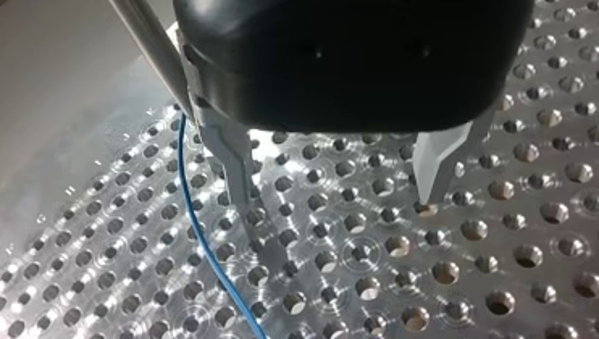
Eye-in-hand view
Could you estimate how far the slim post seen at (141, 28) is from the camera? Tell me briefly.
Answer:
From the viewpoint of this photo, the slim post seen at (141, 28) is 7.0 in away.
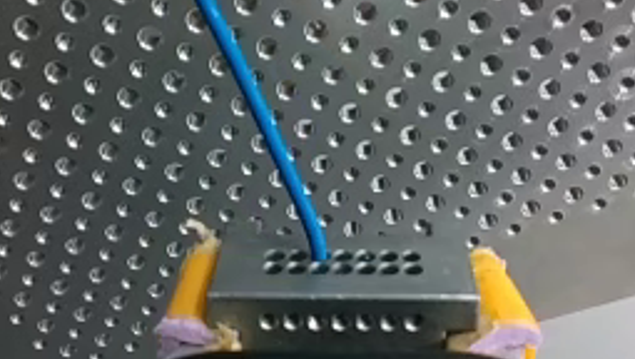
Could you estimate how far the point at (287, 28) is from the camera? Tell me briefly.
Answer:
From the viewpoint of this photo, the point at (287, 28) is 10.8 in away.
